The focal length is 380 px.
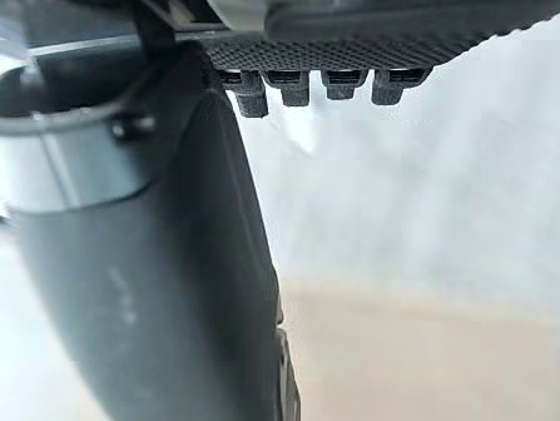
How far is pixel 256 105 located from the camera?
137 millimetres

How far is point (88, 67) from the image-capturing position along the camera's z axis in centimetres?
5.4

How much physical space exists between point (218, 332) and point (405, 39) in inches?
2.37

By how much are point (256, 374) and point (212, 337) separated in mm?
16

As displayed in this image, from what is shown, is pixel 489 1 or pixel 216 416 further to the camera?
pixel 216 416

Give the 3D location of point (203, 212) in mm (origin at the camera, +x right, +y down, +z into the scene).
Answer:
(-11, 0, 59)

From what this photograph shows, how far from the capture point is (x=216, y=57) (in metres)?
0.077

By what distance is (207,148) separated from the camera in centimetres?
5.9

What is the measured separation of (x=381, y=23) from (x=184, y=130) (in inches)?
1.36

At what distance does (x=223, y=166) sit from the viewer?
6.3cm

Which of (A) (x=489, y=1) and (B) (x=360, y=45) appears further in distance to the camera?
(B) (x=360, y=45)

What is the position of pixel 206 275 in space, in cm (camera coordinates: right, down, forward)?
(-1.1, 1.0, 6.1)

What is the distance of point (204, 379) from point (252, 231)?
0.025 m

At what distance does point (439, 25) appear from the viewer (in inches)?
2.26

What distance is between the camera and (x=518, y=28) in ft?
0.195

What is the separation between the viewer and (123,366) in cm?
6.1

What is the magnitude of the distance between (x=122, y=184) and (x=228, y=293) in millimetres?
25

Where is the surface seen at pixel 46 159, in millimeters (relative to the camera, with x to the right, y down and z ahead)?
(-27, -6, 48)

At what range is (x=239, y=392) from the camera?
0.071 meters

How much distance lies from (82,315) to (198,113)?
0.106 feet
